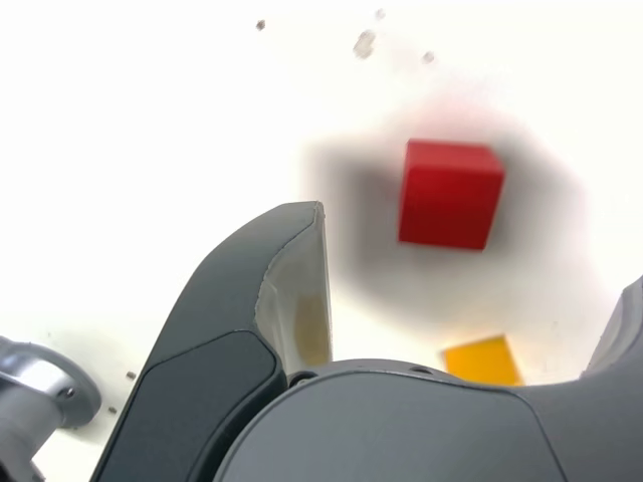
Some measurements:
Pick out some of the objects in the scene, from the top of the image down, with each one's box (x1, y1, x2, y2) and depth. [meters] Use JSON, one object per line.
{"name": "red cube", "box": [399, 140, 504, 250], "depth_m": 0.170}
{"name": "yellow cube", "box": [444, 336, 522, 386], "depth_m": 0.251}

